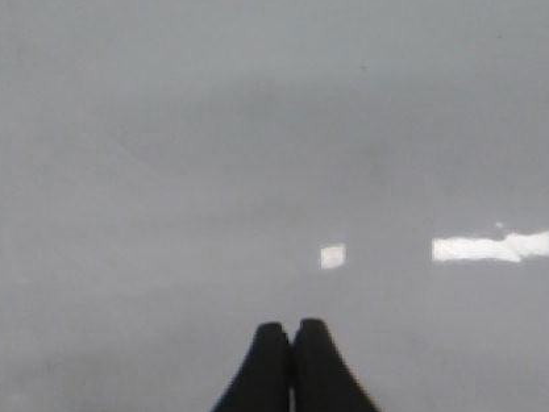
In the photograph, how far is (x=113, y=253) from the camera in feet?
0.585

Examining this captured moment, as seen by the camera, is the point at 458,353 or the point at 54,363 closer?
the point at 458,353

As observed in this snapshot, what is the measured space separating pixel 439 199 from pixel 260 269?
5.0 cm

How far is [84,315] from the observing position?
0.595ft

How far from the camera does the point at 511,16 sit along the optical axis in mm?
155

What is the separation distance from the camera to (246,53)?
0.548ft

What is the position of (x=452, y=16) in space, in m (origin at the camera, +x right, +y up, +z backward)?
(0.044, 0.047, -0.157)

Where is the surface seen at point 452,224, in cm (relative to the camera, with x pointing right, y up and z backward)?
(4.5, -0.5, -16.1)

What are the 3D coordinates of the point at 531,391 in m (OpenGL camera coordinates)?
(0.064, -0.046, -0.160)

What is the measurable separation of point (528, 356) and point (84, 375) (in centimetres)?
11.8

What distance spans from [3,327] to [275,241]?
83 mm

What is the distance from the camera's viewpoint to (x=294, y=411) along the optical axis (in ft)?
0.284

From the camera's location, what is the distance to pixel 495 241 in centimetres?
15.9

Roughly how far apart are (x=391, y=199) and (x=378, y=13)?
0.153ft

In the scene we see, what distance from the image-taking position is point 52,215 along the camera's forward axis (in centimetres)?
18.1

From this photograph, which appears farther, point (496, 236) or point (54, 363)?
point (54, 363)

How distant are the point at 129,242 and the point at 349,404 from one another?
106 millimetres

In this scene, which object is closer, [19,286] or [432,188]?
[432,188]

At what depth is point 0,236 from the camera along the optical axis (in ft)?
0.605

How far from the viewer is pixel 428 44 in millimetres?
158

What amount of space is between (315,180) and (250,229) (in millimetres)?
22
